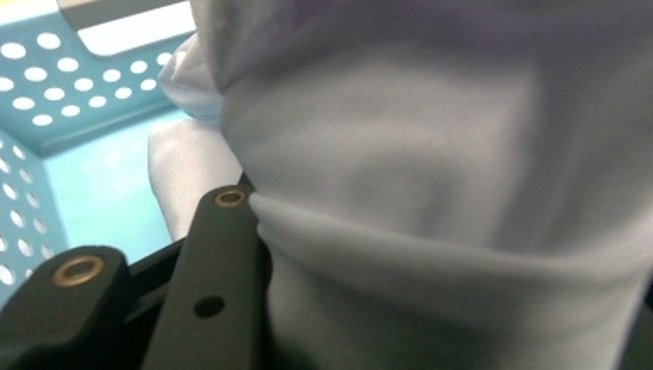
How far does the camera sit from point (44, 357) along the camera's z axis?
0.049m

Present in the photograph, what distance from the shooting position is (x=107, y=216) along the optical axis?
0.677 ft

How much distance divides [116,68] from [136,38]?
2.1 cm

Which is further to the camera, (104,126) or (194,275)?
(104,126)

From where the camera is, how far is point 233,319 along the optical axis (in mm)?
54

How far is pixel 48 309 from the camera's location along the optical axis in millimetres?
55

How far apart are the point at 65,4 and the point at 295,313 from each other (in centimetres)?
18.7

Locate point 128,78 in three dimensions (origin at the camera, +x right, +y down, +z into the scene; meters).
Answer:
(-0.113, -0.061, 0.208)

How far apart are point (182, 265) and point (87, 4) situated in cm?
17.0

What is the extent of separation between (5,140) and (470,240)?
0.775ft

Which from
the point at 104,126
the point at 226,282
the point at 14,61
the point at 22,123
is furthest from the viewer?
the point at 104,126

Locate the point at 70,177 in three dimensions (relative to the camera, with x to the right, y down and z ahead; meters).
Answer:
(-0.149, -0.005, 0.214)

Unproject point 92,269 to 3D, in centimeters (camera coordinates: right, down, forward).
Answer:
(-4.0, 1.4, 6.4)

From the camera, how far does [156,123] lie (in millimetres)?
230

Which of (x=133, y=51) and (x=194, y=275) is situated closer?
(x=194, y=275)

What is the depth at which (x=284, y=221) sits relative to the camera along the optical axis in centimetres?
7.0

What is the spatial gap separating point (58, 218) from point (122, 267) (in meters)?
0.178

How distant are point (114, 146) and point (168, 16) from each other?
0.277ft

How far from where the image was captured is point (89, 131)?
22.3cm

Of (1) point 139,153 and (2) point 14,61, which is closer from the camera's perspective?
(2) point 14,61

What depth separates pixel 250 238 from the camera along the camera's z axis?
7.1cm

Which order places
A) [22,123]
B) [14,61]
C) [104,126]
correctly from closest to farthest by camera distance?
[14,61]
[22,123]
[104,126]

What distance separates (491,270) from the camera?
0.060 m
